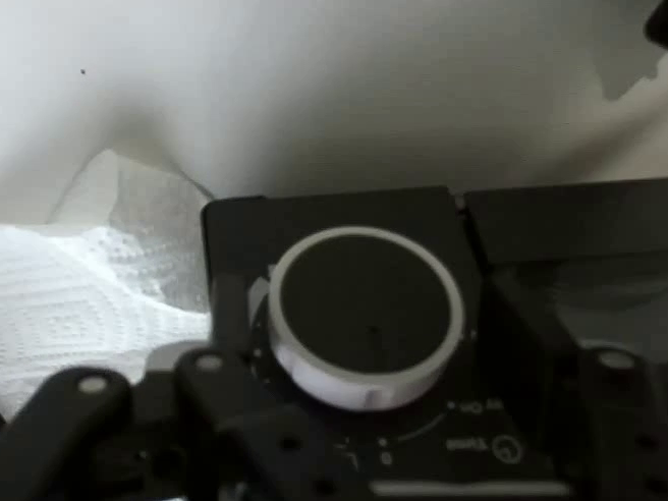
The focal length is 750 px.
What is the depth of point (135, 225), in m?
0.203
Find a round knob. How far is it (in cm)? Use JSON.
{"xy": [365, 297], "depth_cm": 15.9}
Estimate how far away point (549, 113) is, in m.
0.223
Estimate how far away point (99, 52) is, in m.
0.195
